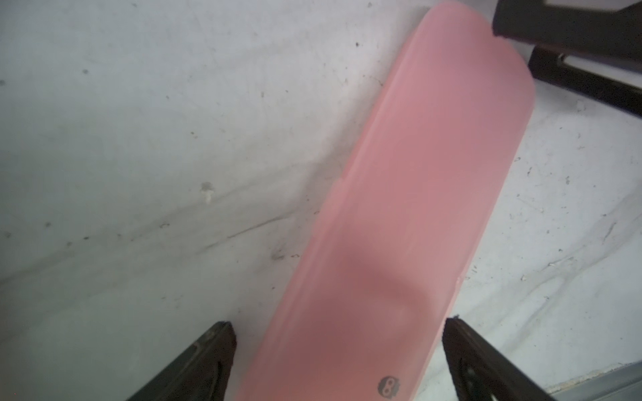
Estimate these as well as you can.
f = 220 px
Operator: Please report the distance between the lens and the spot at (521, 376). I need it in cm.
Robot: 6.2 cm.
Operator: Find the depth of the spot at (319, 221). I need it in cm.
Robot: Roughly 10.3 cm.
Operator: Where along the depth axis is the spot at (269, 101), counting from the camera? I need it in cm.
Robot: About 9.4 cm from the camera.
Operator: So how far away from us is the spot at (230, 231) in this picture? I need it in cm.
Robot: The spot at (230, 231) sits about 9.3 cm away.
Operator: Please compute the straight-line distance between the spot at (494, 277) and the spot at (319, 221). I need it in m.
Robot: 0.113 m
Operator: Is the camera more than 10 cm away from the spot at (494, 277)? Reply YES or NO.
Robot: YES
